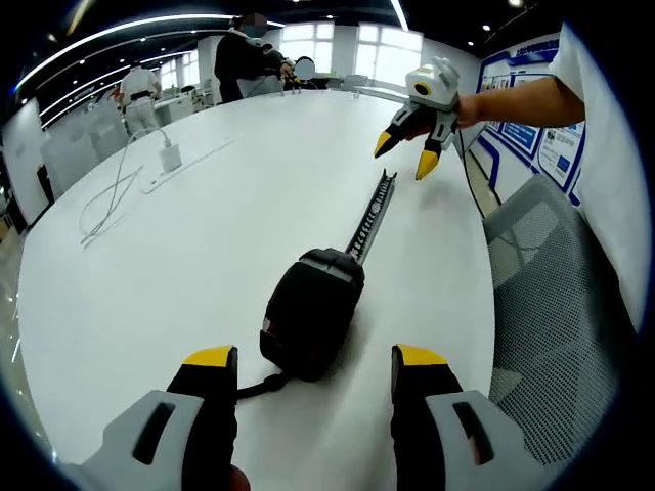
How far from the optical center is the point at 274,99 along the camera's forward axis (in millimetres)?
985

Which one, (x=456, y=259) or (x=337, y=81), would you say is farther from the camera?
(x=337, y=81)

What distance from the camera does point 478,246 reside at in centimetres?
27.5

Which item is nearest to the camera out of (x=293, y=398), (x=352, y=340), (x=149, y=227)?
(x=293, y=398)

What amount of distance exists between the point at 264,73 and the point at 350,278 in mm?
1530

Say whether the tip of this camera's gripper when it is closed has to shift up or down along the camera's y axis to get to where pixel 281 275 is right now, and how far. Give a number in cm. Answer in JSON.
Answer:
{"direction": "up", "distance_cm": 3.2}

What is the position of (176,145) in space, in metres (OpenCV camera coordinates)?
(-0.305, -0.217, 0.340)

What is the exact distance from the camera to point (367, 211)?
0.27 meters

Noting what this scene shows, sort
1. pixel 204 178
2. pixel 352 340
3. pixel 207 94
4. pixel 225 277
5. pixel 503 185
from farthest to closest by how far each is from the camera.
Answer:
pixel 207 94
pixel 503 185
pixel 204 178
pixel 225 277
pixel 352 340

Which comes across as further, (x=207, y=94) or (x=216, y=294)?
(x=207, y=94)

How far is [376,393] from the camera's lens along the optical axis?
14.3cm

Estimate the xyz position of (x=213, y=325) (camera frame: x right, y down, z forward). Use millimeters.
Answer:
(-99, 69, 170)

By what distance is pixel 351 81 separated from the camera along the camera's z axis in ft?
10.88

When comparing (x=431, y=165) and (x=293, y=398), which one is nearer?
(x=293, y=398)

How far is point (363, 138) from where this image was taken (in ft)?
1.79

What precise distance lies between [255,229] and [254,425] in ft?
0.70

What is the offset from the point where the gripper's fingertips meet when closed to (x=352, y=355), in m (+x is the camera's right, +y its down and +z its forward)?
(0.022, 0.030, 0.050)

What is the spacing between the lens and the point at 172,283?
0.19 m

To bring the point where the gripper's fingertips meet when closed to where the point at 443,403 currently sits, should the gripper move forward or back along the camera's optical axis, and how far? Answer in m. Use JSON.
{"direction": "back", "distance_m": 0.061}

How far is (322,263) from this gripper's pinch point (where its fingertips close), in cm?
5.1

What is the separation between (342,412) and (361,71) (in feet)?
19.30

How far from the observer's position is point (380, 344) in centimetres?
17.3

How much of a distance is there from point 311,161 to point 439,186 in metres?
0.27

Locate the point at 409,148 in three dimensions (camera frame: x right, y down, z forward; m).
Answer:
(0.251, -0.289, 0.538)

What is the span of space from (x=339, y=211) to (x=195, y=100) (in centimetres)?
511.0

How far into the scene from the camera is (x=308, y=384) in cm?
14.6

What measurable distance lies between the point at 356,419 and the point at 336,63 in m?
6.01
